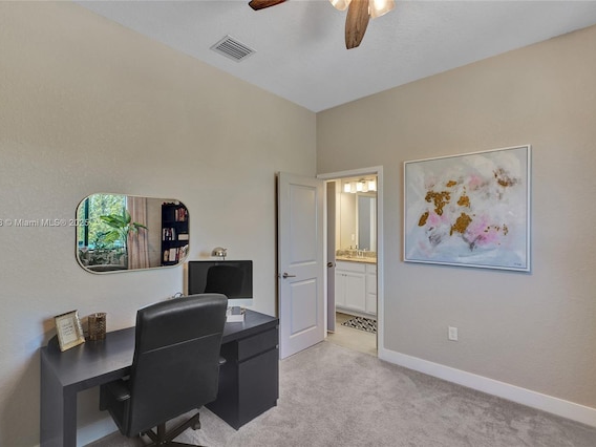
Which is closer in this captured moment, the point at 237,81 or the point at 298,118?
the point at 237,81

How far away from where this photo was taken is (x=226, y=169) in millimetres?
2757

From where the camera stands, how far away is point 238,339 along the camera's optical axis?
205cm

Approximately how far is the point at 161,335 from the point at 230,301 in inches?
38.6

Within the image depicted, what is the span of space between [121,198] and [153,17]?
127 centimetres

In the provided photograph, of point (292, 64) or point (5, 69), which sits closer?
point (5, 69)

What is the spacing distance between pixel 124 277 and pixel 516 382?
313 centimetres

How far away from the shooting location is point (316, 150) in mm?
3800

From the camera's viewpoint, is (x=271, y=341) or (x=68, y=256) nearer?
(x=68, y=256)

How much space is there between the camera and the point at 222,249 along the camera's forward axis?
2630mm

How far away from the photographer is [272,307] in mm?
3171

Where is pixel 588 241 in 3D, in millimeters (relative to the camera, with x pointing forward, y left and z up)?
(2156, -2051, -130)

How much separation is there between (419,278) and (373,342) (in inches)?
46.0

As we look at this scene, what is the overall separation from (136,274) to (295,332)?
1.81m

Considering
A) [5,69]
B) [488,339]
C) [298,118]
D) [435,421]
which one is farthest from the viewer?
[298,118]

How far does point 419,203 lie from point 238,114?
1945 millimetres

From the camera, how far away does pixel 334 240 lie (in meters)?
3.92

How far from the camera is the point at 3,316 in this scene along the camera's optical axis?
1622mm

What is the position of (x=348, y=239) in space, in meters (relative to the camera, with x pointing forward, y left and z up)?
(5.35, -0.91, -0.29)

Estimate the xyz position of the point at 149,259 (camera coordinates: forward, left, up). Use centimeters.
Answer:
(220, 112, -27)

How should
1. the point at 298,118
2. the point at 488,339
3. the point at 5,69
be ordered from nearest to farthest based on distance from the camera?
the point at 5,69, the point at 488,339, the point at 298,118

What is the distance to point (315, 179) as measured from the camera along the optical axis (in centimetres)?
354

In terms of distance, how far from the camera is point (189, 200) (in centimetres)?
246
